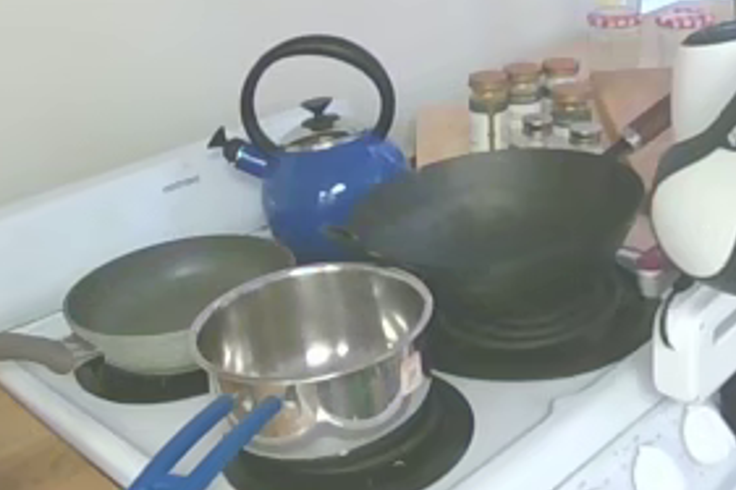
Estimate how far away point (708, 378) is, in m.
0.734
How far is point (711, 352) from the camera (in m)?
0.730
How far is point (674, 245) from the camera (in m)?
0.616
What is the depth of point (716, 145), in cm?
57.8
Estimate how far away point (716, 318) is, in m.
0.726
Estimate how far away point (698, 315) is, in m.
0.710
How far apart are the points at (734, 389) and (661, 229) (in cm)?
23.8
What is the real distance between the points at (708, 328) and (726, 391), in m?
0.113
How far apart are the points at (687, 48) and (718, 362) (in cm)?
22.8
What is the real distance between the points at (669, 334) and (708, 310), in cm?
3.2
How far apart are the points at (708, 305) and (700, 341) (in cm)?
2.6
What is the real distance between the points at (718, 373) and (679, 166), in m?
0.212
